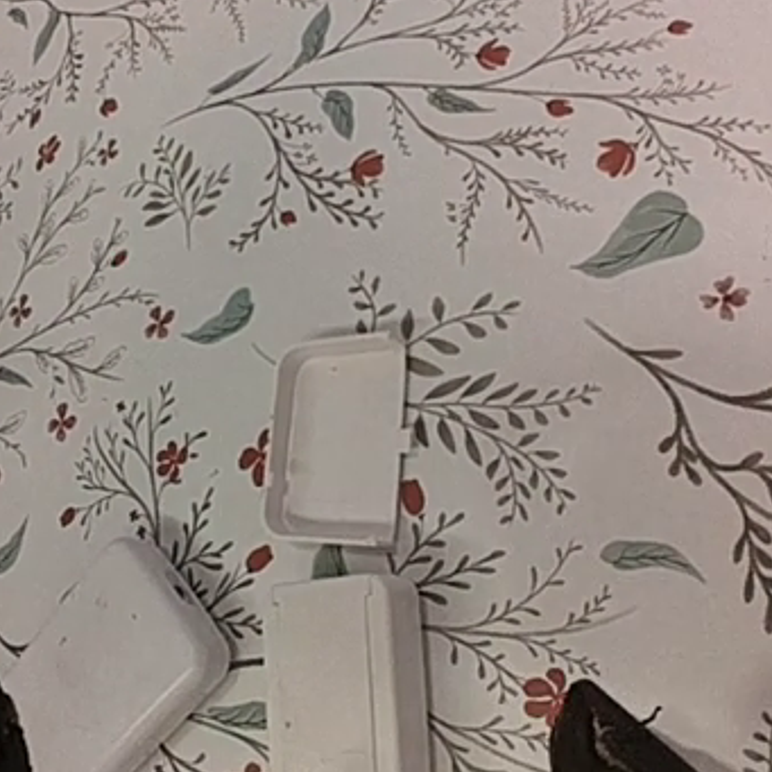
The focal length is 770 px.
[INFO] the small white battery lid len: 5.7 cm.
